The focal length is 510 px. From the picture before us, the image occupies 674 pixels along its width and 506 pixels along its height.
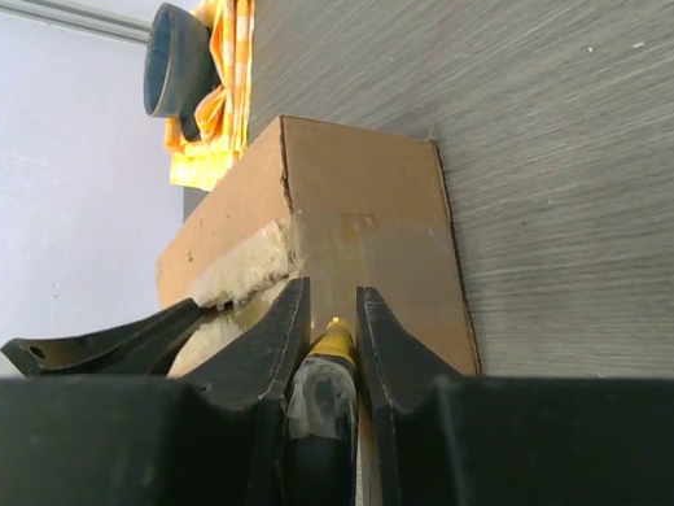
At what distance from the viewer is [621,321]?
0.687 ft

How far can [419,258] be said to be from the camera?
0.27 meters

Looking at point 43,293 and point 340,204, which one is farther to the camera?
point 43,293

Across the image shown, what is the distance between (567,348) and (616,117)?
10.4 centimetres

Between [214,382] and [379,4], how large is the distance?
35.2 cm

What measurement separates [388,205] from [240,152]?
0.35 m

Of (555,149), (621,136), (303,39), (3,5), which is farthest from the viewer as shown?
(3,5)

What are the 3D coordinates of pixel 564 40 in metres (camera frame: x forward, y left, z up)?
(0.235, -0.108, 0.100)

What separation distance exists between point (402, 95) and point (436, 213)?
0.10m

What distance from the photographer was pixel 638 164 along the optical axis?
0.671 ft

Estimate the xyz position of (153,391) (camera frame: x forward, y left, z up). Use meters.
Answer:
(0.035, 0.012, -0.009)

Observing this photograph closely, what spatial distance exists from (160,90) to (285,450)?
2.229 feet

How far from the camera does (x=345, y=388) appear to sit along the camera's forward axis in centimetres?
8.2

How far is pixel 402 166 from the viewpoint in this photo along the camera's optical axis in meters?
0.28

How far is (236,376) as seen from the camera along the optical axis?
8.1cm

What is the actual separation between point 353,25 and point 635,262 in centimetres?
28.4

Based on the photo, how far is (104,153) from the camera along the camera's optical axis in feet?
2.59

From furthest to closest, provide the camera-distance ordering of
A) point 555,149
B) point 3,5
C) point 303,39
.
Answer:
point 3,5 → point 303,39 → point 555,149

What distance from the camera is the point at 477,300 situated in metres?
0.28

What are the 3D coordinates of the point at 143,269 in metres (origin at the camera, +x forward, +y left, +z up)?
(0.803, 0.305, -0.025)

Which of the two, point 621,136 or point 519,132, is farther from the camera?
point 519,132

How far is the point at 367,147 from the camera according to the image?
27.3 centimetres

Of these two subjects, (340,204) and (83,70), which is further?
(83,70)
